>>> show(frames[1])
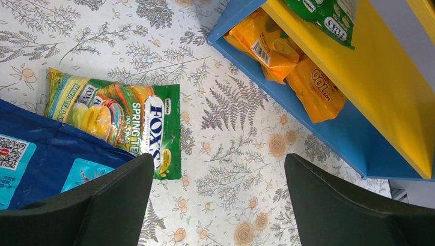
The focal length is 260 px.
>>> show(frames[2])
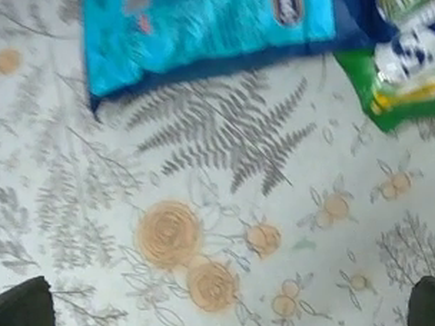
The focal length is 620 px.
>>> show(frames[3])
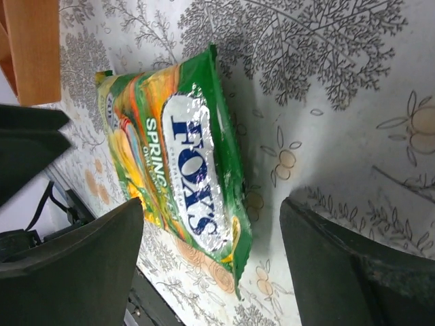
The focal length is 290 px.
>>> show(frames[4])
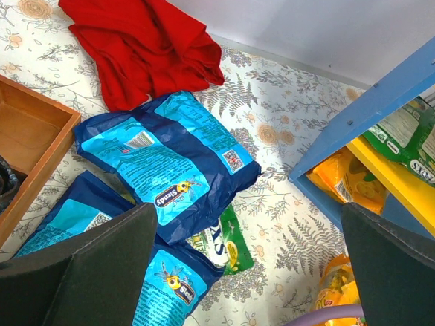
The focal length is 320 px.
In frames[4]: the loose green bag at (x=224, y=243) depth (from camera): 0.417 m
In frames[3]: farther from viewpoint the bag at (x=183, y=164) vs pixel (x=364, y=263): The bag at (x=183, y=164)
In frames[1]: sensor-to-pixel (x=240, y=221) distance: 0.428 m
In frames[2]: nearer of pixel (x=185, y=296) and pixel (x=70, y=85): Pixel (x=185, y=296)
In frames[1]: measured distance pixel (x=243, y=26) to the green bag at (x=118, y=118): 0.221 m
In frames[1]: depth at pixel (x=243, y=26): 0.384 m
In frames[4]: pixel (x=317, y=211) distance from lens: 0.518 m
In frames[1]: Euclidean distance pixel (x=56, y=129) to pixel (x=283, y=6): 0.311 m
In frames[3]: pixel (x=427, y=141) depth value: 0.101 m
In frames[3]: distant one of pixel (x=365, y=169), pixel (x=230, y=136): Pixel (x=230, y=136)
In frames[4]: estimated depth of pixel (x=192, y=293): 0.343 m
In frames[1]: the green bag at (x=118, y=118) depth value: 0.322 m
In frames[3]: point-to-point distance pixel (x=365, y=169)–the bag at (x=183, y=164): 0.094 m
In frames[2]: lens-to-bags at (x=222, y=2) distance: 0.340 m
